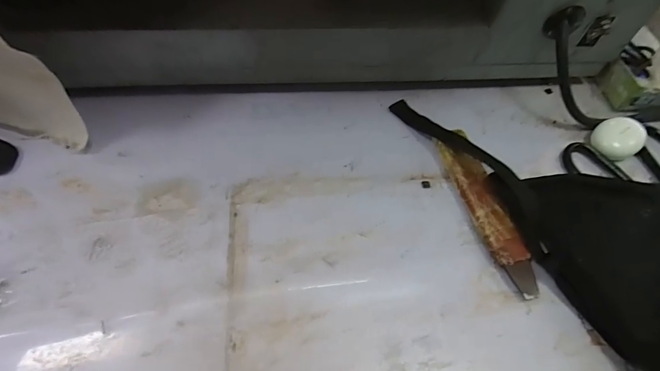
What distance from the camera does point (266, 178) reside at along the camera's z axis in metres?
0.381

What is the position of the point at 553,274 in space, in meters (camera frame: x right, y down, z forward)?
(0.203, 0.081, 0.340)

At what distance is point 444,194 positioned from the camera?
386mm

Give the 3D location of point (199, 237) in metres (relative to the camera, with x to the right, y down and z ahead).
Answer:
(-0.120, 0.047, 0.343)

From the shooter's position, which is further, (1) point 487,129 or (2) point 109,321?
(1) point 487,129

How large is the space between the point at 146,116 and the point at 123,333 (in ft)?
0.744

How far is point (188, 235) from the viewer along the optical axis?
344 millimetres

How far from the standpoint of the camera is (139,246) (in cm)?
33.6

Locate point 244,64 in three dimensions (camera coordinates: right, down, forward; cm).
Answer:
(-9.0, -12.8, 39.3)

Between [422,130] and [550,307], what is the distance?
215 millimetres

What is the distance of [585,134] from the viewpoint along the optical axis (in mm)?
439

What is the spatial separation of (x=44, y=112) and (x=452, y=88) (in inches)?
17.68

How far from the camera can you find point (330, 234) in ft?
1.148

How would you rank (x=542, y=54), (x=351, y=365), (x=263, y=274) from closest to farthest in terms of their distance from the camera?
(x=351, y=365), (x=263, y=274), (x=542, y=54)

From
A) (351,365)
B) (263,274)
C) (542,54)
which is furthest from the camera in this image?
(542,54)

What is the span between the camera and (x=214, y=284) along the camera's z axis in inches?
12.69

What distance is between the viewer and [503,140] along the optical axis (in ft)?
1.401

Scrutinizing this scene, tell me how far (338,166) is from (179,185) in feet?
0.529

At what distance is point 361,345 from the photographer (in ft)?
0.987

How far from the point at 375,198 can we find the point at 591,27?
0.311 m

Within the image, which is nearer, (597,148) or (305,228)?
(305,228)

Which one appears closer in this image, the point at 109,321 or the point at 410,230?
the point at 109,321

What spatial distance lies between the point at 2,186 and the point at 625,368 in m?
0.571
